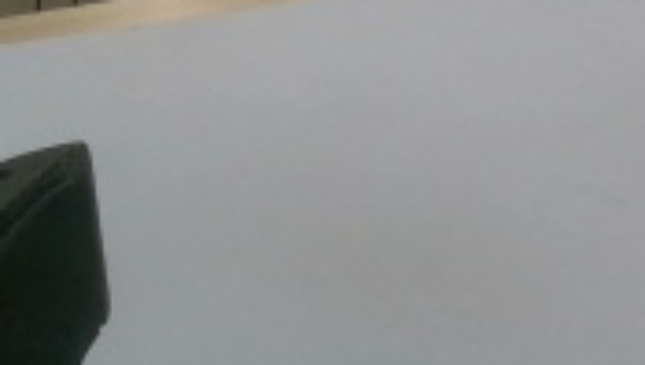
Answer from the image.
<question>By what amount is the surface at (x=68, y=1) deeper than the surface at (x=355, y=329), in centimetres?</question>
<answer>122.6 cm</answer>
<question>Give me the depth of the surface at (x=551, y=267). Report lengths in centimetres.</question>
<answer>25.2 cm</answer>
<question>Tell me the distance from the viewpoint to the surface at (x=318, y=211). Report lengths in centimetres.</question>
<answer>28.1 cm</answer>
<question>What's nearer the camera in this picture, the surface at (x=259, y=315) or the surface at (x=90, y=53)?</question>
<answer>the surface at (x=259, y=315)</answer>
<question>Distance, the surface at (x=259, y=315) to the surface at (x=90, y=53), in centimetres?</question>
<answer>20.1 cm</answer>
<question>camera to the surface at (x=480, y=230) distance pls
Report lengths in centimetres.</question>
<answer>27.0 cm</answer>
